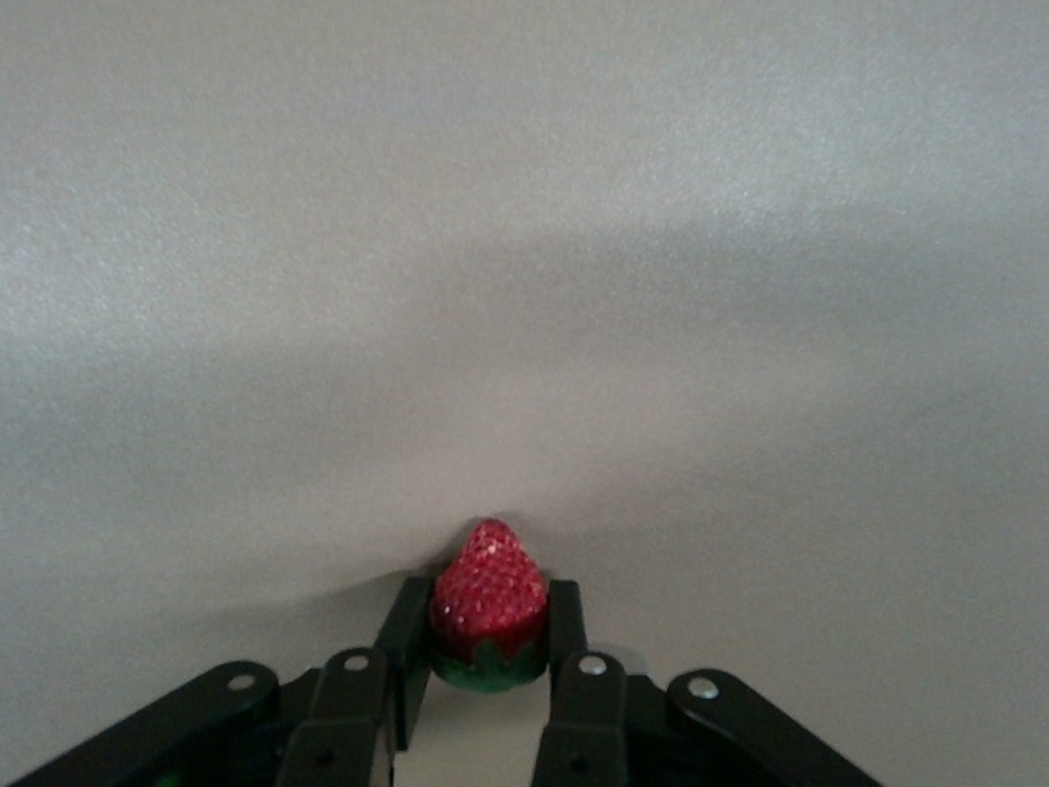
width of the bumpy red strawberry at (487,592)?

2.8 cm.

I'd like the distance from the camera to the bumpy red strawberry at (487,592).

14.4 cm.

